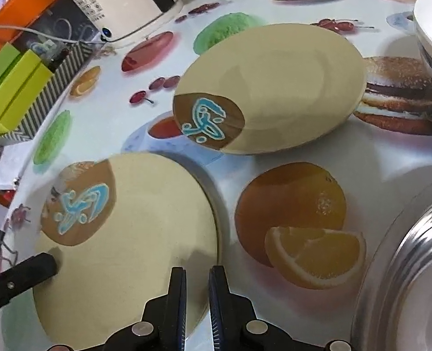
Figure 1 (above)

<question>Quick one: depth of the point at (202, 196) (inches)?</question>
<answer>6.0</answer>
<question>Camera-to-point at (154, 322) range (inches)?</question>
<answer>3.1</answer>
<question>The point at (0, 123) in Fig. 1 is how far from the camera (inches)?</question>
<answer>13.9</answer>
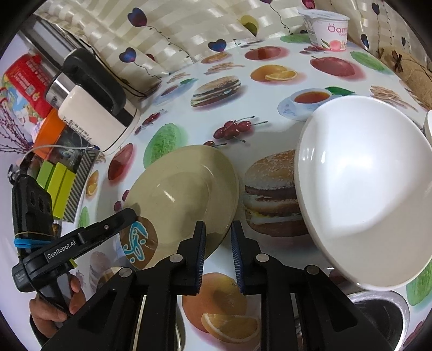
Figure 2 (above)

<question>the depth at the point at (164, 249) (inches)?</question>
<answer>6.1</answer>
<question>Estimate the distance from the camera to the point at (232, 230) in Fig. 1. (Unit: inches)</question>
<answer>6.1</answer>
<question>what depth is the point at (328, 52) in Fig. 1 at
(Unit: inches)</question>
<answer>7.0</answer>
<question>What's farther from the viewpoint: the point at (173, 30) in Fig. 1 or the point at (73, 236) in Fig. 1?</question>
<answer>point at (173, 30) in Fig. 1</answer>
